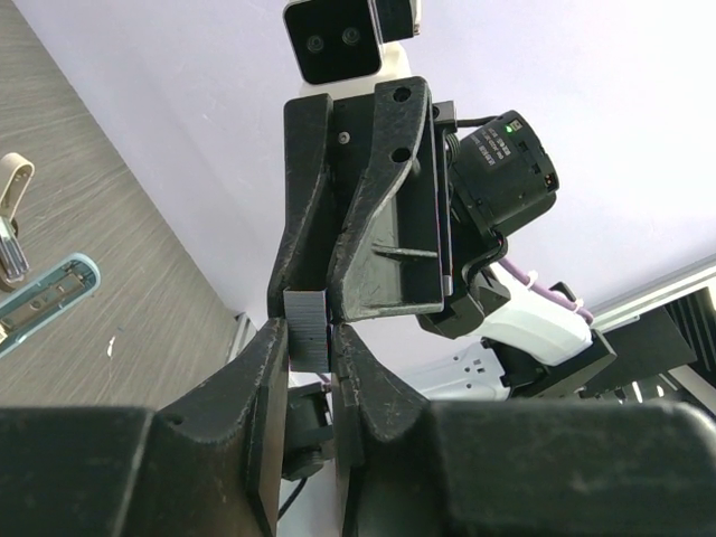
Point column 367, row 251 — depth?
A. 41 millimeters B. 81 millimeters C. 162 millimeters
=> C
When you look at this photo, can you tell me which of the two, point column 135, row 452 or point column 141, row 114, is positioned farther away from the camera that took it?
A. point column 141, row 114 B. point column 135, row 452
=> A
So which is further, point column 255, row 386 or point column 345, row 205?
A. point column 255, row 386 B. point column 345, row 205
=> B
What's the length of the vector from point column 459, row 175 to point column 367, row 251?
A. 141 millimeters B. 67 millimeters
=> A
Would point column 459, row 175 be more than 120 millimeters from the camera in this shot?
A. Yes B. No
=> A
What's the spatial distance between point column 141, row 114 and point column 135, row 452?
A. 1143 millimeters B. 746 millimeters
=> B
